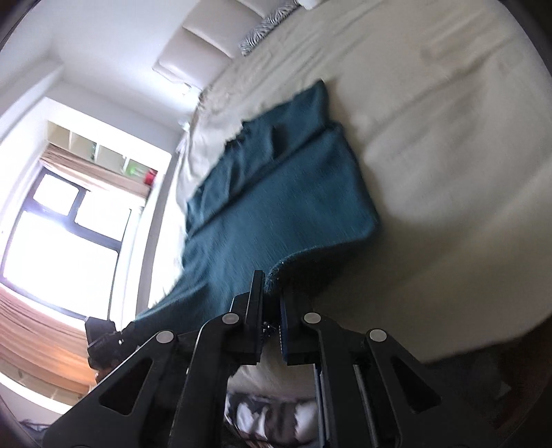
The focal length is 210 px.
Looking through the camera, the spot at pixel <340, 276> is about 0.232 m away.
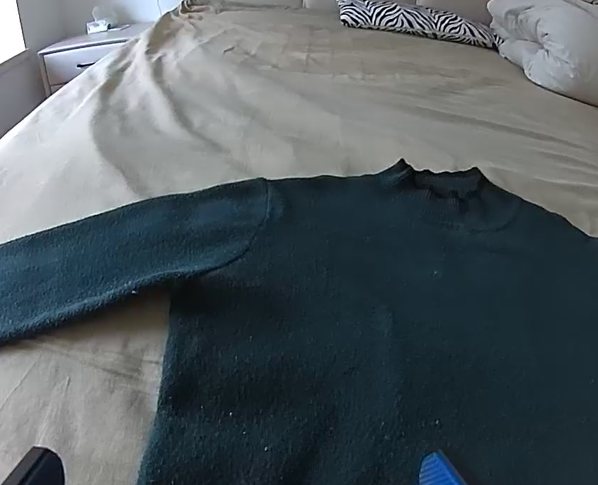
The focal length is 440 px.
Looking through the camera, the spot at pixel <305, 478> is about 0.195 m away.
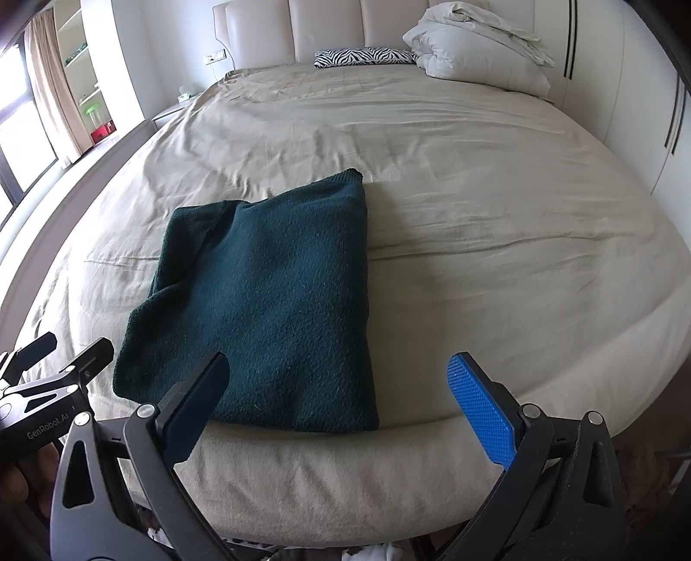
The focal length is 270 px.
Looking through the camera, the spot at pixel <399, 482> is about 0.155 m away.
